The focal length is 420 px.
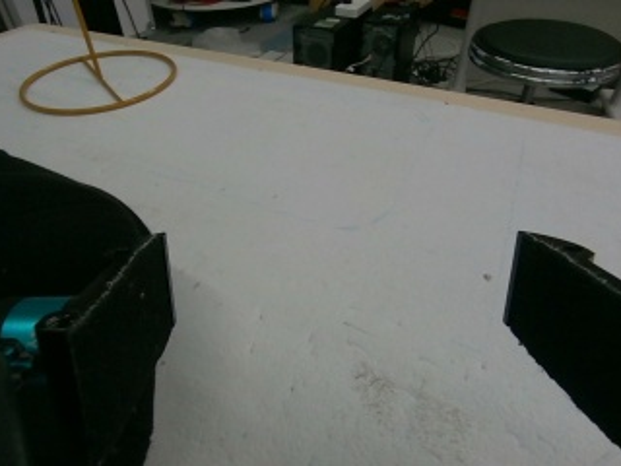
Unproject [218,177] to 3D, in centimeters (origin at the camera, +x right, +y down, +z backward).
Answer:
(-6.7, -4.0, -30.5)

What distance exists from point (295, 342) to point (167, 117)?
262 mm

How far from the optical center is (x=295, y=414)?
177mm

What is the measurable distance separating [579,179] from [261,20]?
2.769 m

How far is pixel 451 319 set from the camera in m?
0.212

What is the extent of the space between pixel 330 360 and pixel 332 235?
8.4 cm

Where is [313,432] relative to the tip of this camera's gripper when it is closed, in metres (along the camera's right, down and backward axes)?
(-0.003, 0.075, -0.059)

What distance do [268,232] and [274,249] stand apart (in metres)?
0.016

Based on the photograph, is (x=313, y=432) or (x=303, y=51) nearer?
(x=313, y=432)

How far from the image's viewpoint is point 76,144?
1.121 ft

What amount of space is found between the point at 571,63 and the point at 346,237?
34.04 inches

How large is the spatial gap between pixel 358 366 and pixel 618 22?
178.4cm

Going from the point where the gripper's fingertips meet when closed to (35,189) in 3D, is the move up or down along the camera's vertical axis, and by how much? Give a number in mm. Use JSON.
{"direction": "up", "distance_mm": 23}

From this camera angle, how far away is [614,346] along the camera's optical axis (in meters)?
0.071

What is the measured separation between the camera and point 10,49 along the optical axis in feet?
1.703

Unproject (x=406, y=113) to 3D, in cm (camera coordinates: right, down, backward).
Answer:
(8.4, -10.5, -37.3)

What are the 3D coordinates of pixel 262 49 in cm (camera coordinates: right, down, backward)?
(-25.9, -99.6, -227.6)

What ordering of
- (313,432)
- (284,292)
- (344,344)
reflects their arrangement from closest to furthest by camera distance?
(313,432) → (344,344) → (284,292)

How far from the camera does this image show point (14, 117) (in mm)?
381

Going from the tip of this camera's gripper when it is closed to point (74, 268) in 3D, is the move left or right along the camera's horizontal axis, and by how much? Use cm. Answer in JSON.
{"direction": "left", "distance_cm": 9.0}

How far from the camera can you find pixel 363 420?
0.175 metres

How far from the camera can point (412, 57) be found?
181.3 centimetres

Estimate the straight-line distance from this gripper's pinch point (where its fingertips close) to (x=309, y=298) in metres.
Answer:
0.113

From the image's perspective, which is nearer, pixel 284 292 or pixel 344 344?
pixel 344 344

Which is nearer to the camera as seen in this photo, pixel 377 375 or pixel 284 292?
pixel 377 375

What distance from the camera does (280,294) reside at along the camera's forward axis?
0.224 meters

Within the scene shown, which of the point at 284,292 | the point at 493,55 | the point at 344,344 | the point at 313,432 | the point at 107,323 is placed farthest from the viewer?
the point at 493,55
